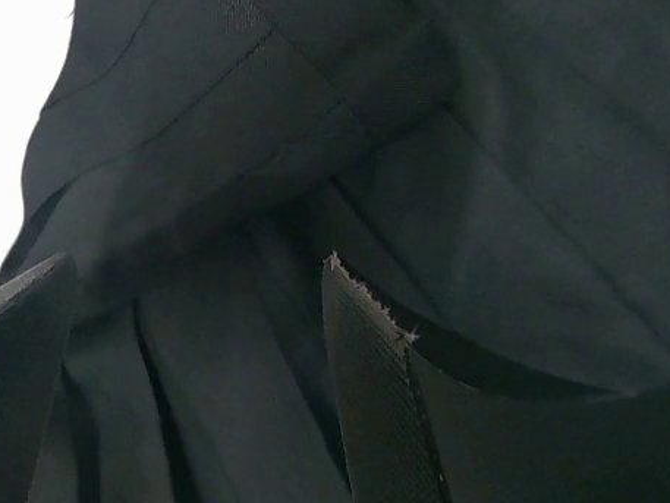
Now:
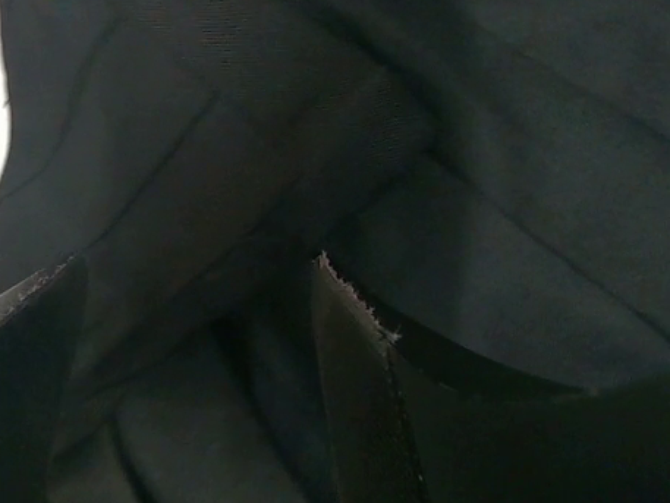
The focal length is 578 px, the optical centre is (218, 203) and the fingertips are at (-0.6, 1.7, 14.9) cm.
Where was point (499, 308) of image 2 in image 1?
[488, 253]
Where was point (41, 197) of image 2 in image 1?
[98, 101]
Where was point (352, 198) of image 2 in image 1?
[375, 139]
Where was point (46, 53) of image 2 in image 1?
out of view
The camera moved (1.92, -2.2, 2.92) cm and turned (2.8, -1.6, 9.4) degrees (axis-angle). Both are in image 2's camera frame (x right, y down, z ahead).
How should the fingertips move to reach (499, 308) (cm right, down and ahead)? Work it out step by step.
Match in image 1: (488, 253)
Lens distortion: small
Without the rotation = (488, 253) rotated by (-2.8, 1.6, -9.4) degrees = (516, 235)
Disparity in y = 235 - 308 = -73 px
Pixels from centre = 235 - 203 = 32 px
Depth = (focal length * move down - pixels from centre * move ahead) / disparity = (578 * (-2.2) - 32 * 2.92) / (-73) = (-1271.6 - 93.44) / (-73) = -1365.04 / (-73) = 18.7 cm
Right of the camera = (x - centre x) * depth / focal length = (499 - 218) * 18.7 / 578 = 9.1 cm
Down from the camera = (y - centre y) * depth / focal length = (308 - 203) * 18.7 / 578 = 3.4 cm
Offset = (right, down, depth) - fingertips = (9.1, 3.4, 18.7) - (-0.6, 1.7, 14.9) = (9.7, 1.7, 3.8) cm
If I closed now, would that point be between the fingertips? no
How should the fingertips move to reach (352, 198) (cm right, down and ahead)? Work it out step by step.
Match in image 1: (375, 139)
Lens distortion: small
Without the rotation = (375, 139) rotated by (-2.8, 1.6, -9.4) degrees = (381, 141)
Disparity in y = 141 - 198 = -57 px
Pixels from centre = 141 - 203 = -62 px
Depth = (focal length * move down - pixels from centre * move ahead) / disparity = (578 * (-2.2) - (-62) * 2.92) / (-57) = (-1271.6 - (-181.04)) / (-57) = -1090.56 / (-57) = 19.1 cm
Right of the camera = (x - centre x) * depth / focal length = (352 - 218) * 19.1 / 578 = 4.4 cm
Down from the camera = (y - centre y) * depth / focal length = (198 - 203) * 19.1 / 578 = -0.2 cm
Offset = (right, down, depth) - fingertips = (4.4, -0.2, 19.1) - (-0.6, 1.7, 14.9) = (5.0, -1.9, 4.2) cm
If I closed now, would that point be between the fingertips? no
